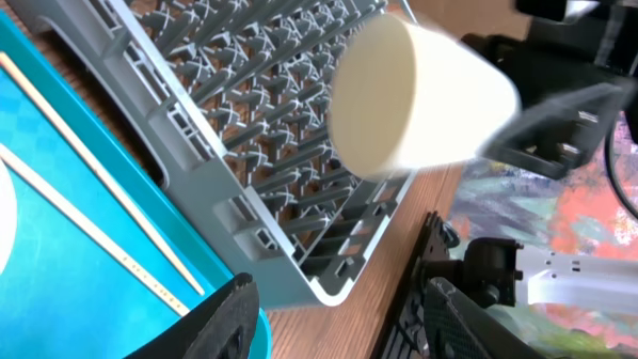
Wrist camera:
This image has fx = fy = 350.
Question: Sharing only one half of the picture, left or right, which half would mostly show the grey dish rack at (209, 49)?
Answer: left

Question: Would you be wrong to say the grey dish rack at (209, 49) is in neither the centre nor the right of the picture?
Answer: no

